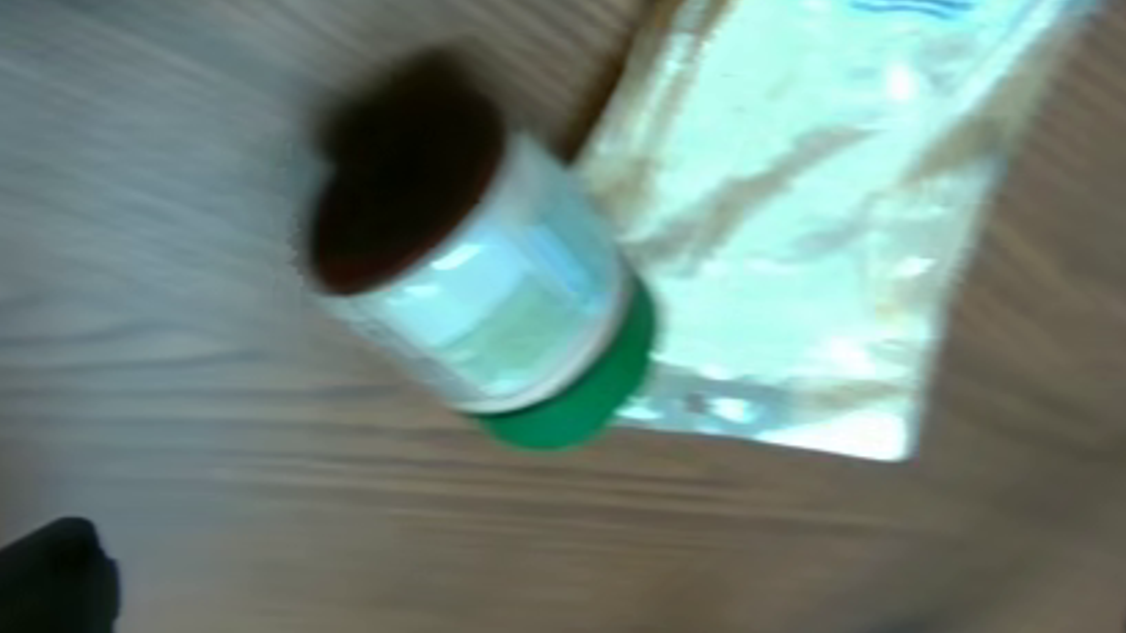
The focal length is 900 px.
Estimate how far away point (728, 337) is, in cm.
30.5
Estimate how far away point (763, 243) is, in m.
0.28
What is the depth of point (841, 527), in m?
0.47
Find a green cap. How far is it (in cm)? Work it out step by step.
Position in the image: (557, 422)
Endpoints: (515, 445), (654, 324)
Size in pixels = √((654 − 515)² + (445 − 324)²) = 184 px
Physical size ≈ 5.0 cm
Distance from the camera = focal length × physical size ÷ size in pixels = 900 × 5.0 ÷ 184 = 24.5 cm
